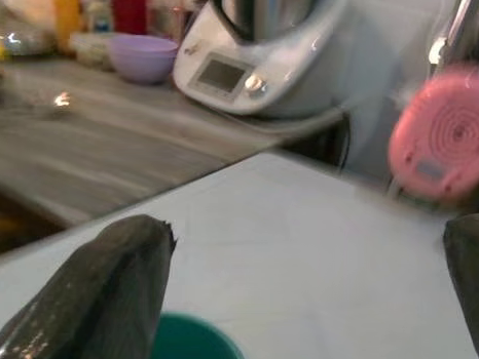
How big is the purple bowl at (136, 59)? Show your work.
Physical size ≈ 12.7 cm
Edge pixels: (110, 57), (174, 62)
Size in the image = sqrt((174 - 110)^2 + (62 - 57)^2) = 64 px
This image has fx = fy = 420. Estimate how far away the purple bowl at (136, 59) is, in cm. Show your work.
Distance = focal length * physical size / size in the image = 420 * 12.7 / 64 = 83.3 cm
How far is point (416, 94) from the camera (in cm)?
49.2
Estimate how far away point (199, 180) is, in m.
0.543
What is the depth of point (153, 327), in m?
0.092
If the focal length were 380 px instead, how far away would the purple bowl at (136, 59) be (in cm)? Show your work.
Distance = focal length * physical size / size in the image = 380 * 12.7 / 64 = 75.4 cm
